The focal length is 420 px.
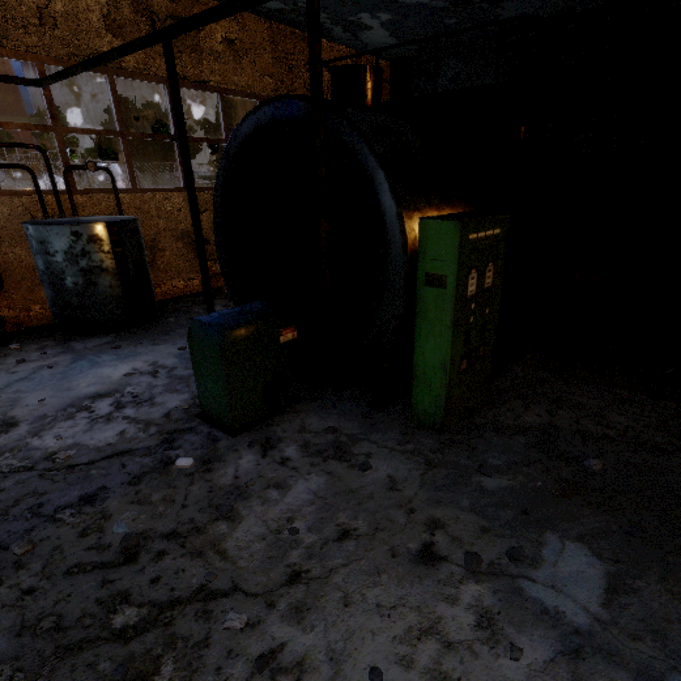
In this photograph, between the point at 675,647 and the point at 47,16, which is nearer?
the point at 675,647

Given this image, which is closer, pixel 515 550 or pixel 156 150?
pixel 515 550

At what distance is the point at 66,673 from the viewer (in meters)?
2.60

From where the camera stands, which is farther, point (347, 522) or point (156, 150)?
point (156, 150)

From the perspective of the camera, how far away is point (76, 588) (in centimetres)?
318

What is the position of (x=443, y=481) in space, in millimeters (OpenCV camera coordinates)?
(1067, 1455, 4118)

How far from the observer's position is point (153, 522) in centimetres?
380

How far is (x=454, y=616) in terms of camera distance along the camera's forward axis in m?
2.77

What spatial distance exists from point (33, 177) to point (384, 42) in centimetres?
1113

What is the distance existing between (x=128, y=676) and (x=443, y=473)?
3.02m

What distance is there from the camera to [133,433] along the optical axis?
526cm

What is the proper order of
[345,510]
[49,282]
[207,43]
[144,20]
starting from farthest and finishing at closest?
[207,43], [144,20], [49,282], [345,510]

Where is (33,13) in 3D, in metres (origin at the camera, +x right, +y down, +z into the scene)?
(-5.72, -6.08, 8.75)

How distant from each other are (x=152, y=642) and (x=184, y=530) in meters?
1.01

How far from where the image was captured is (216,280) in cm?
1267

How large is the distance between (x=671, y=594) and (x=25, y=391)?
8.07 m

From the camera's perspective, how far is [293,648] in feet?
8.64

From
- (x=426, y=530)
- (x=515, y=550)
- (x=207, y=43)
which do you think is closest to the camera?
(x=515, y=550)

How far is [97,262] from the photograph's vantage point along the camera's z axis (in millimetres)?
8495

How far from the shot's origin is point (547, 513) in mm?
3635

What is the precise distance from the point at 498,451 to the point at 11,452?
557 centimetres

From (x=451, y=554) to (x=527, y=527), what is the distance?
78 centimetres

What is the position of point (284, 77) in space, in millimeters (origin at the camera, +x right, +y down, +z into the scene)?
(-1589, -7686, 13103)
